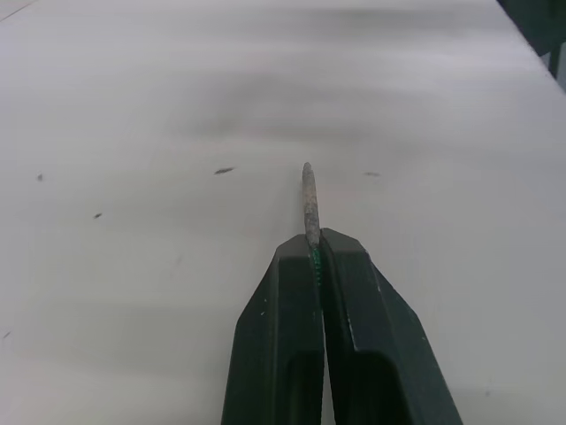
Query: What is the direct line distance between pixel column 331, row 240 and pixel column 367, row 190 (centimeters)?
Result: 5.5 cm
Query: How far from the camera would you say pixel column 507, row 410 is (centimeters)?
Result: 8.3 cm
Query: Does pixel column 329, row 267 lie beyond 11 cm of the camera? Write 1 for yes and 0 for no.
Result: 0
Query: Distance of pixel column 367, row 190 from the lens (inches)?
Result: 5.2 in
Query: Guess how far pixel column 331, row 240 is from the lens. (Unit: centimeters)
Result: 8.5 cm
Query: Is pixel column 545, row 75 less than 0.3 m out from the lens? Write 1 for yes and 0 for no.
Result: 1
